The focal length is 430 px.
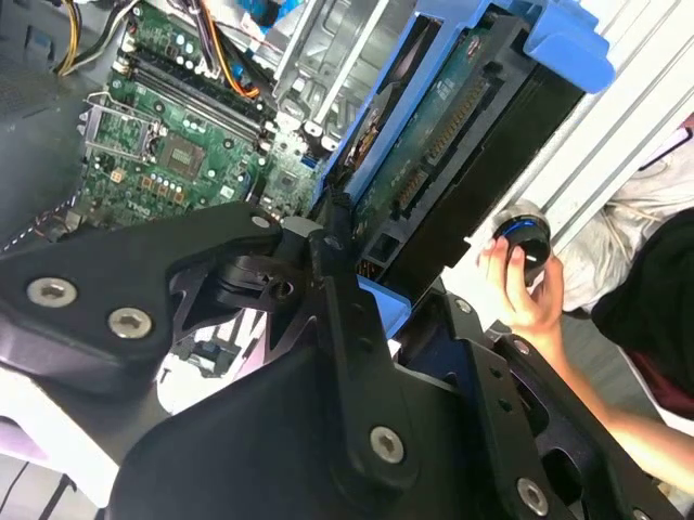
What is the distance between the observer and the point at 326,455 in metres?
0.07

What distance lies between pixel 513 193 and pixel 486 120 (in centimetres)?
42.3

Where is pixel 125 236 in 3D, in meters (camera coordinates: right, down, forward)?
(-0.042, -0.004, 0.082)

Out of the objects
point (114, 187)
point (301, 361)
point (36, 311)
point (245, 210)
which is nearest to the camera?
point (36, 311)

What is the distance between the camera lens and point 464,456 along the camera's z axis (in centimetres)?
7.7

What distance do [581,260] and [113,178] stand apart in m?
0.72

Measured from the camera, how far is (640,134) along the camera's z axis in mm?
454

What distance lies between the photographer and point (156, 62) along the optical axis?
400 millimetres

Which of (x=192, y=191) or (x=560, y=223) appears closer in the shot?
(x=192, y=191)

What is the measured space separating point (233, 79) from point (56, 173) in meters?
0.21

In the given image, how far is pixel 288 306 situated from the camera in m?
0.11

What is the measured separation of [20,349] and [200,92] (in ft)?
1.33

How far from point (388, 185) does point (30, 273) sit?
0.09 metres

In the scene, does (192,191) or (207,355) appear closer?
(207,355)

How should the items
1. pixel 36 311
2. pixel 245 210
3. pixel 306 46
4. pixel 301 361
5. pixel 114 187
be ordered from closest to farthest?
1. pixel 36 311
2. pixel 301 361
3. pixel 245 210
4. pixel 306 46
5. pixel 114 187

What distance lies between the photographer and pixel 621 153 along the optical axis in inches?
18.31

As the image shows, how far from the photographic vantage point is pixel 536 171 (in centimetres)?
48.0

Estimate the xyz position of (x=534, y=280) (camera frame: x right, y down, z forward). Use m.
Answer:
(0.216, 0.025, 0.491)

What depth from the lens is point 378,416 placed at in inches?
2.64

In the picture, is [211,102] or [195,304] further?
[211,102]

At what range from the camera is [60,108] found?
0.37m

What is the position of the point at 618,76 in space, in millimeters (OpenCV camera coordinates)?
(273, -182, 424)

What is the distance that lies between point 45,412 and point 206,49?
0.36 m
